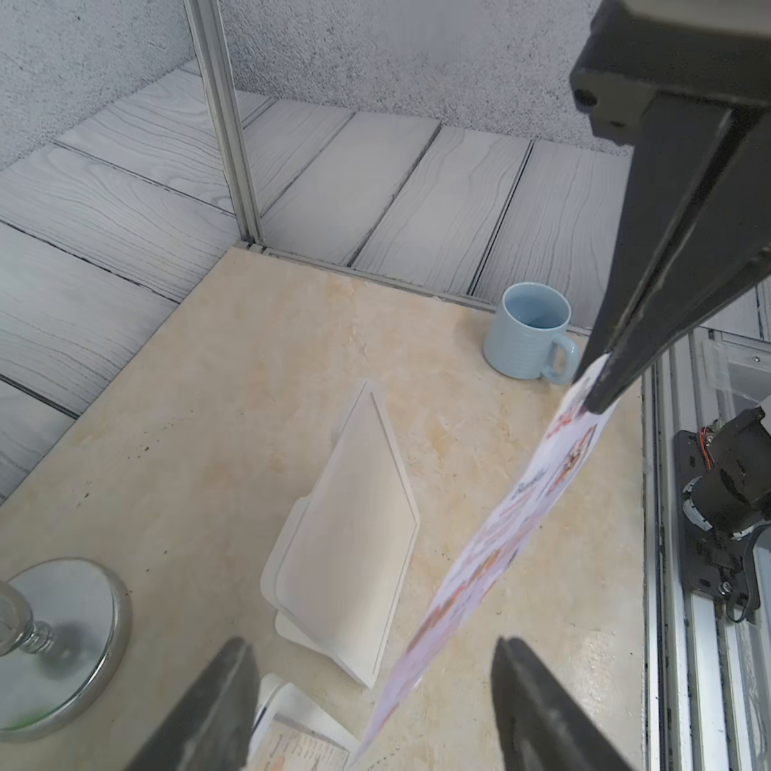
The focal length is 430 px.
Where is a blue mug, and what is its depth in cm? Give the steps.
Pixel: (525, 338)
Edges: (525, 378), (548, 286)
Apparent size = √((548 - 525)² + (378 - 286)²) = 95 px
Physical size ≈ 12.2 cm
Distance from the camera = focal length · physical size / apparent size = 430 · 12.2 / 95 = 55.2 cm
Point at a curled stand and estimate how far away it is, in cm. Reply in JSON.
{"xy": [33, 667], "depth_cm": 38.0}
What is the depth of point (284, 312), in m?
0.675
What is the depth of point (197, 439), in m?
0.541
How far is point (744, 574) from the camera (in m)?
0.445
